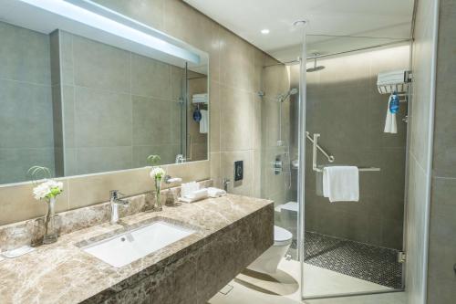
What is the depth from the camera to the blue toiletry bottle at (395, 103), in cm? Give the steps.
Edges: (395, 92), (392, 113)
True size across the line of sight ≈ 18.9 cm
Apparent size = sqrt((395 - 392)^2 + (113 - 92)^2) = 21 px
Focal length ≈ 260 px
Depth = focal length * true size / apparent size = 260 * 18.9 / 21 = 234.0 cm
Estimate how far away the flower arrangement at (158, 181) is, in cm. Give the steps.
Edges: (153, 154), (161, 210)
True size across the line of sight ≈ 35.3 cm
Apparent size = sqrt((161 - 153)^2 + (210 - 154)^2) = 57 px
Depth = focal length * true size / apparent size = 260 * 35.3 / 57 = 161.0 cm
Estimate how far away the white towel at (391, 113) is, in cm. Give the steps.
Edges: (392, 93), (390, 133)
True size across the line of sight ≈ 37.2 cm
Apparent size = sqrt((392 - 390)^2 + (133 - 93)^2) = 40 px
Depth = focal length * true size / apparent size = 260 * 37.2 / 40 = 241.8 cm
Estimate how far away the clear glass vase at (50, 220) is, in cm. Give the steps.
Edges: (50, 197), (50, 243)
True size across the line of sight ≈ 20.3 cm
Apparent size = 243 - 197 = 46 px
Depth = focal length * true size / apparent size = 260 * 20.3 / 46 = 114.7 cm
